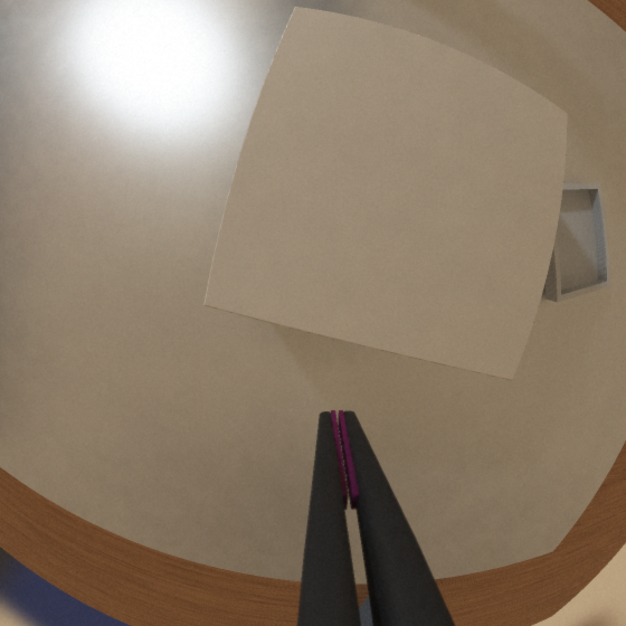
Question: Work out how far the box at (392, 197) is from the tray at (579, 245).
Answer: 0.261m

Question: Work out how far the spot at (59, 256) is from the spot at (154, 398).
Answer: 0.185m

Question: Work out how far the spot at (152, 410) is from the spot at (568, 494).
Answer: 0.612m

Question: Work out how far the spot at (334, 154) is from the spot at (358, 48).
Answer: 0.070m

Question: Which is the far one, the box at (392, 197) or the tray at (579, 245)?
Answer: the tray

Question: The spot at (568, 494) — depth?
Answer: 0.312m

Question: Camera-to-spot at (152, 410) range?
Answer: 0.278m

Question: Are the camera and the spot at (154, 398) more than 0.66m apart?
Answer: no

